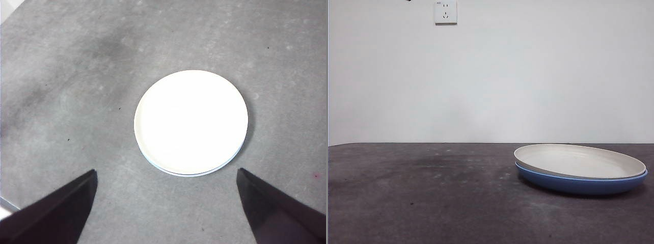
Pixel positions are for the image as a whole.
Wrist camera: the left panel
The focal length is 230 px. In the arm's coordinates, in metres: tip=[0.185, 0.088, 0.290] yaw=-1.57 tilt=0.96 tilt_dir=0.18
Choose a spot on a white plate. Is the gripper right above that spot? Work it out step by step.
White plate: at (191, 122)
Where the gripper would land: (209, 234)
Gap right in the picture ≈ -0.015 m
Gap up in the picture ≈ 0.190 m
Picture right, in the arm's axes = (cos(yaw), sin(yaw)) = (cos(-1.57), sin(-1.57)) = (0.001, -1.000)
Picture up, in the arm's axes = (-sin(yaw), cos(yaw)) = (1.000, 0.001)
Move = gap right * picture right + gap up * picture up = -0.015 * (0.001, -1.000) + 0.190 * (1.000, 0.001) = (0.190, 0.015) m
Target = tip + move = (0.185, 0.088) + (0.190, 0.015) = (0.375, 0.103) m
Distance to move = sqrt(0.190^2 + 0.015^2) = 0.191 m
Lined up (within 0.02 m)? 0.191 >= 0.02, so no
